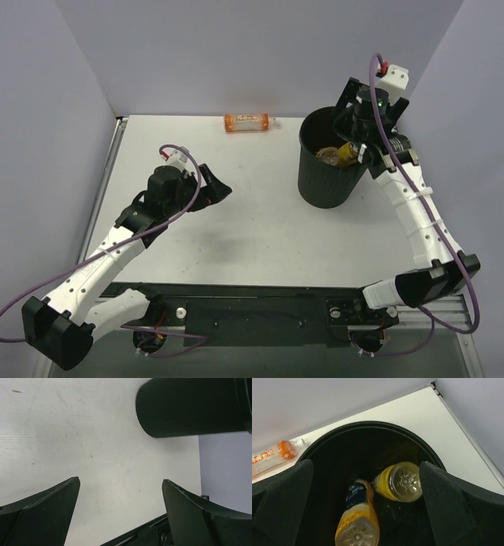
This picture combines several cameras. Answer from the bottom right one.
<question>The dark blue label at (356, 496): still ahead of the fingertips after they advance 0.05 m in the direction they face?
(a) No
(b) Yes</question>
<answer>b</answer>
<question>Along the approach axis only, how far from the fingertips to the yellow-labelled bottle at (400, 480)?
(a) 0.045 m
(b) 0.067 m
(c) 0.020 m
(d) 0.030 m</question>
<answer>b</answer>
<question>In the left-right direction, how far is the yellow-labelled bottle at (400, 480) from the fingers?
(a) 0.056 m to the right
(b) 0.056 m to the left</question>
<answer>a</answer>
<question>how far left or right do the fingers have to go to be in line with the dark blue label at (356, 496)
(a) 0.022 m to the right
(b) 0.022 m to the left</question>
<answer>b</answer>
